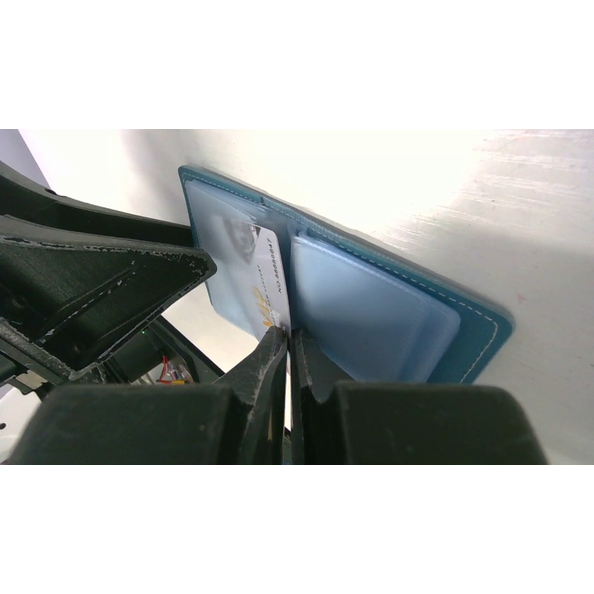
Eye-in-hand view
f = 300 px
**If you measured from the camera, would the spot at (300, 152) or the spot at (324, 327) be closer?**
spot at (300, 152)

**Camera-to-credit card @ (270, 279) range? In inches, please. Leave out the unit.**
5.4

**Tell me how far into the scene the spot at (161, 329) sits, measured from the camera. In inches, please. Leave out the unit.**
16.0

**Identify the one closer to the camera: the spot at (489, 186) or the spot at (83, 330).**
spot at (489, 186)

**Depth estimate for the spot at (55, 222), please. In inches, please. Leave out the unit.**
6.2

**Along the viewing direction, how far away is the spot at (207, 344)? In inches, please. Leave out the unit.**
11.9

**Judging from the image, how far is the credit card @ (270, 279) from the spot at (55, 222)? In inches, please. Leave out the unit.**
4.7

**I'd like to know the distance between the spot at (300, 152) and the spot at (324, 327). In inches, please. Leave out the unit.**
2.7

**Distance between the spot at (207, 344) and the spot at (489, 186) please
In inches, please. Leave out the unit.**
10.9

